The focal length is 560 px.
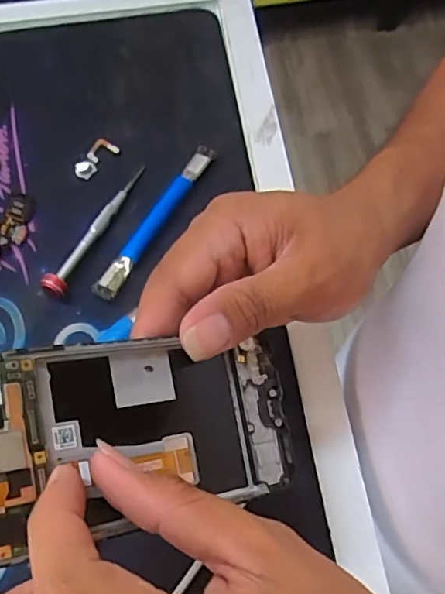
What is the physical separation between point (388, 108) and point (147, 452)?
6.827 feet

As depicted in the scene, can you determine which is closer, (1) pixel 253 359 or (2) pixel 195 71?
(1) pixel 253 359

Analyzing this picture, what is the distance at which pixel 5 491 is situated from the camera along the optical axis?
17.5cm

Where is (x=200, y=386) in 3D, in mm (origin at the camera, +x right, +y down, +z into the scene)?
(-9, 38, 228)

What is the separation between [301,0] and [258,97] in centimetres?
177.8

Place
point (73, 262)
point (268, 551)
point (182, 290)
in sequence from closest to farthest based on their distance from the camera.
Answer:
point (268, 551) → point (182, 290) → point (73, 262)

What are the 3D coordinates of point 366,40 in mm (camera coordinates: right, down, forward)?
(499, -884, 2108)

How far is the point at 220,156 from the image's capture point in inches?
16.60

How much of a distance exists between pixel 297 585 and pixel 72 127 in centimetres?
37.8

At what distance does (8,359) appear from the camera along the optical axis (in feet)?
0.620

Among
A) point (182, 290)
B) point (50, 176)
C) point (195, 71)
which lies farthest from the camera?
point (195, 71)

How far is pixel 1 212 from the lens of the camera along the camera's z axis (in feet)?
1.295

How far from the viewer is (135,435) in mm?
208

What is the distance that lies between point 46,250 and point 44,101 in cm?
14.8

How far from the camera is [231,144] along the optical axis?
1.408 feet

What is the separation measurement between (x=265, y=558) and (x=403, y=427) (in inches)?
5.64

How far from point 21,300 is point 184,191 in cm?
13.4

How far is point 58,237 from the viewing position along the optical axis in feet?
1.263

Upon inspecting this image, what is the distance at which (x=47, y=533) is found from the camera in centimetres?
15.2

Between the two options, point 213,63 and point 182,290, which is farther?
point 213,63

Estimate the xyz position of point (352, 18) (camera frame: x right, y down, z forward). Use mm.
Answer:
(443, -948, 2082)

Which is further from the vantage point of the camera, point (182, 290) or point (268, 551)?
point (182, 290)

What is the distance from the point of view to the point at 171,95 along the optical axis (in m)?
0.464
